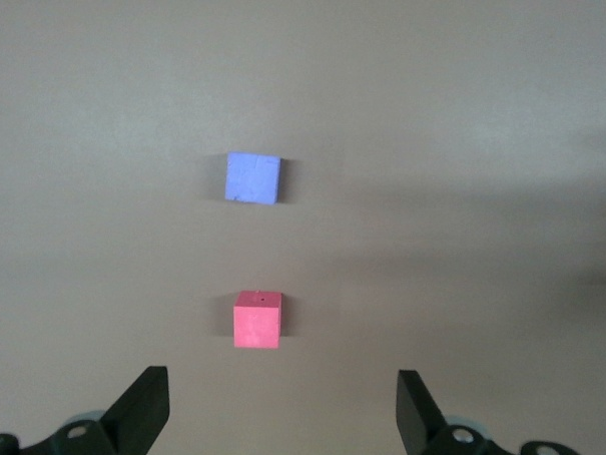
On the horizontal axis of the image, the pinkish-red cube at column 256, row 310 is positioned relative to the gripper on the left.
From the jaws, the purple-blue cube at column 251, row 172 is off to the left as seen in the photo.
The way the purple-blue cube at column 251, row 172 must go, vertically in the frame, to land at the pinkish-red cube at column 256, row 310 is down.
